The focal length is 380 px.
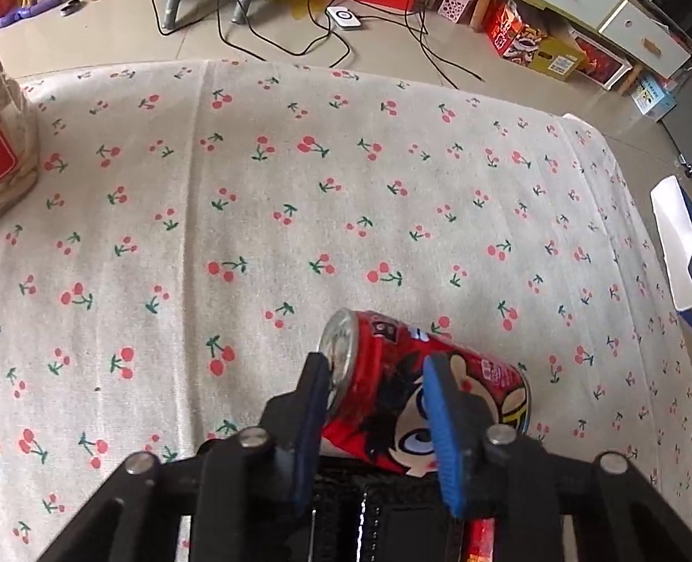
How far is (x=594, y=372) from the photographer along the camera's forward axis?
0.208m

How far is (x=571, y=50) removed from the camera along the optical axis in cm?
85.9

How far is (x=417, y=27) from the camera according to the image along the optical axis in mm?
857

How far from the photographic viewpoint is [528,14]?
842 mm

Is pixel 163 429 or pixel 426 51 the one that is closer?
pixel 163 429

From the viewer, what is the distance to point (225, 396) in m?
0.156

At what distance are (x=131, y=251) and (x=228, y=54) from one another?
68.3 cm

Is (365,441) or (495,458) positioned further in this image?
(365,441)

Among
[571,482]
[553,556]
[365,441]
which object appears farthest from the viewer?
[365,441]

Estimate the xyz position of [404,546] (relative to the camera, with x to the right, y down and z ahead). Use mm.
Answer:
(20, 102, 119)

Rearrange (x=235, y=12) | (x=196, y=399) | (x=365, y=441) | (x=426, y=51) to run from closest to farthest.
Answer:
(x=365, y=441)
(x=196, y=399)
(x=235, y=12)
(x=426, y=51)

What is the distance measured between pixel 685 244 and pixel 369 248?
7.01 inches

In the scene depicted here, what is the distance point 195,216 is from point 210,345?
64 mm

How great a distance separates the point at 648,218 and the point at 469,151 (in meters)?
0.986

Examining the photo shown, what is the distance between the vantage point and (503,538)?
4.9 centimetres

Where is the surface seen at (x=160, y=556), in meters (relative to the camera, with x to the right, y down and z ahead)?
(-0.037, 0.054, 0.053)

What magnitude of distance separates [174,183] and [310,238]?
0.258ft

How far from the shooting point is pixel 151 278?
0.162m

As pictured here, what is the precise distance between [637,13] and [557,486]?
1.408 meters

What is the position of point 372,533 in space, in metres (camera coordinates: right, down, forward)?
(0.008, 0.093, 0.118)

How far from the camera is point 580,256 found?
0.240 m

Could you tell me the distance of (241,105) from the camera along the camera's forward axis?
0.210 m

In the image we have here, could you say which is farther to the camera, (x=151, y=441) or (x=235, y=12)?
(x=235, y=12)
